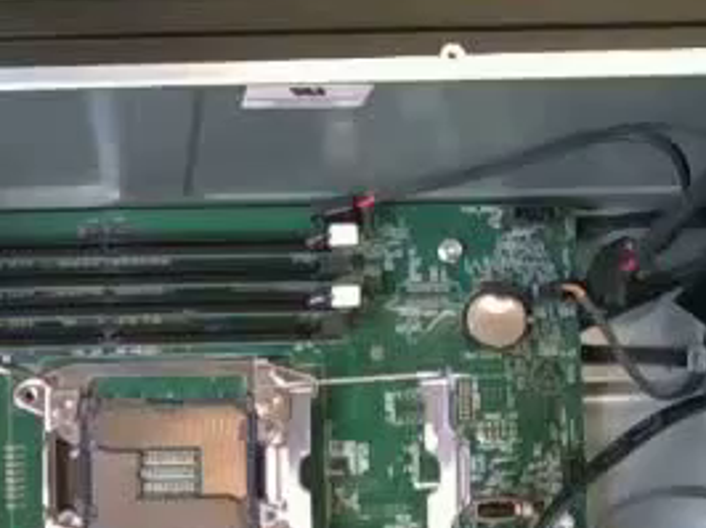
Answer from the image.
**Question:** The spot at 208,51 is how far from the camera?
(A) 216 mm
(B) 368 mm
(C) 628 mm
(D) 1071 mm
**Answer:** (A)

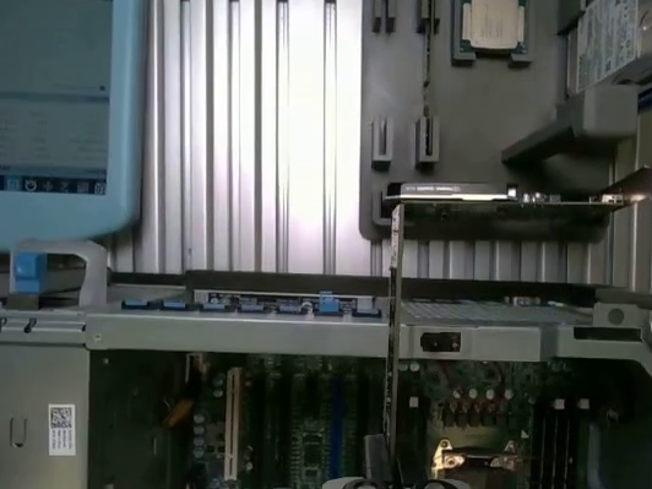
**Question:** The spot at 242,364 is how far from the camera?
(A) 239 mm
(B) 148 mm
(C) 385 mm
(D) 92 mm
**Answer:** (C)

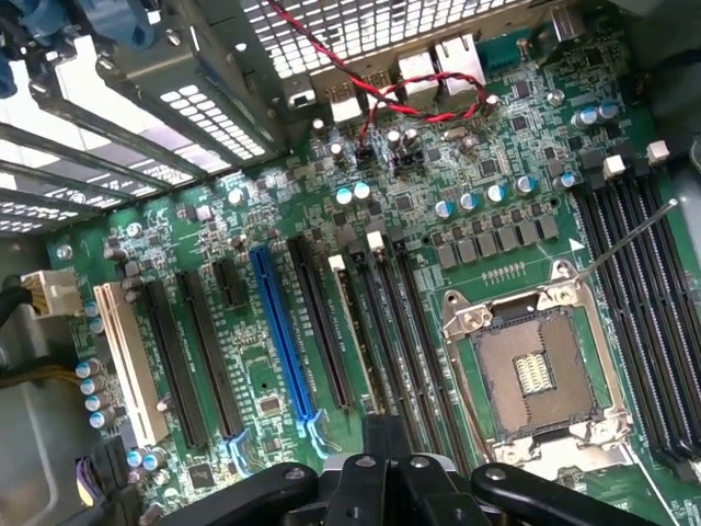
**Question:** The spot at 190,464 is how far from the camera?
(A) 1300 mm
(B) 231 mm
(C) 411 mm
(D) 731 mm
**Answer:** (B)

